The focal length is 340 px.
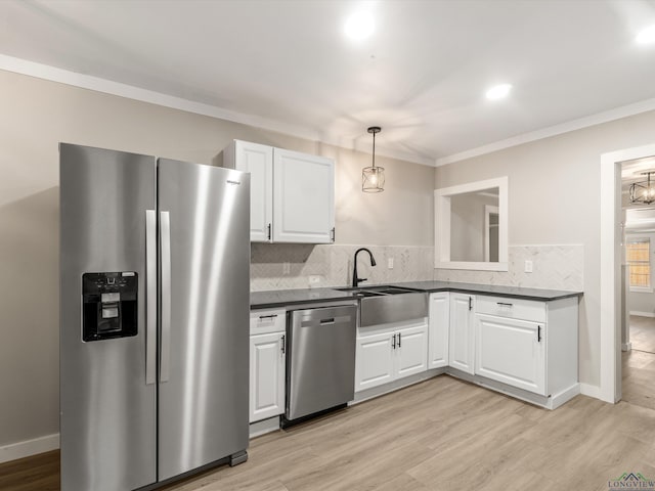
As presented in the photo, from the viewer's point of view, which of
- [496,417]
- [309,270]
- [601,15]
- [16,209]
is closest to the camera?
[601,15]

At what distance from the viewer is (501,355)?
3.07m

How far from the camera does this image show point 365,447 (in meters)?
2.26

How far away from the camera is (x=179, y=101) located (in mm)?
2732

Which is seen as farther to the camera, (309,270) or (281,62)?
(309,270)

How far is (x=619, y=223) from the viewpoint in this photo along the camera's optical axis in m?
2.97

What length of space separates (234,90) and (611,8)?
7.62 feet

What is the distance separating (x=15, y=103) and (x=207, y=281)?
5.71 ft

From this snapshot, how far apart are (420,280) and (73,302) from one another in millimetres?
3565

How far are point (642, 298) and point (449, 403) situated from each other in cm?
708

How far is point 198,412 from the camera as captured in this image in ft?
6.34

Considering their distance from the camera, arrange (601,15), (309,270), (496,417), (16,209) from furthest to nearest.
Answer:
(309,270) > (496,417) > (16,209) > (601,15)

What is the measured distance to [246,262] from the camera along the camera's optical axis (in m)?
2.11

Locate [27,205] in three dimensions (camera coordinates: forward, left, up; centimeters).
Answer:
(221, 195, 26)

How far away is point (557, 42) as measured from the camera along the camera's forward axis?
1.99m

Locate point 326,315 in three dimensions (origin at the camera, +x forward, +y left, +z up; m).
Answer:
(2.60, 0.00, -0.54)

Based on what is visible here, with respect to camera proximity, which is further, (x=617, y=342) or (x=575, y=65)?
(x=617, y=342)

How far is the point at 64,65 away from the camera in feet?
7.45

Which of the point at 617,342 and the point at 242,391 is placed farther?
the point at 617,342

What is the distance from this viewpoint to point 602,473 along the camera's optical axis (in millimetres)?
1981

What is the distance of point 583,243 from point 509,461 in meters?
2.08

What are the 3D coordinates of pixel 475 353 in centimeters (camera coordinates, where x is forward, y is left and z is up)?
(328, -143, -104)

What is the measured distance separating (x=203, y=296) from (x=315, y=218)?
134cm
